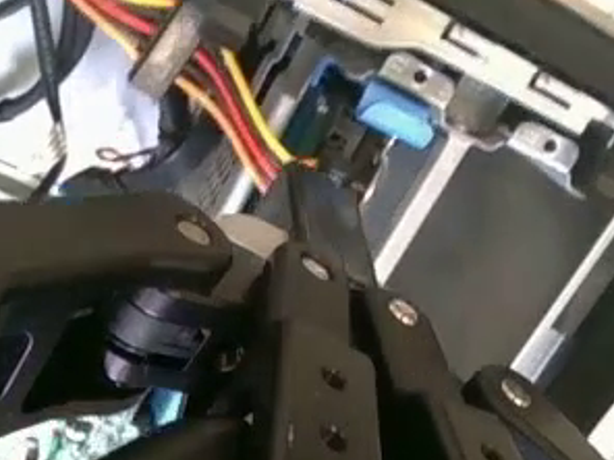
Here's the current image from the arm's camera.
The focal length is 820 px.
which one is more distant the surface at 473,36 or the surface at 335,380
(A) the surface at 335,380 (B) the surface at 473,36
B
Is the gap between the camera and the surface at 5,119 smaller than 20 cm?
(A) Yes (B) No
B
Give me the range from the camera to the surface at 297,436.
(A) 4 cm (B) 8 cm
B
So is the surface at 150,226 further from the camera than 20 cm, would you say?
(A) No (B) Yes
A
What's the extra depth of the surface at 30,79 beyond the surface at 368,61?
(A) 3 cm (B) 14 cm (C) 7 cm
B
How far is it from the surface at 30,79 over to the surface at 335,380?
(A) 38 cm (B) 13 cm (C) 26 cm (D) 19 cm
C
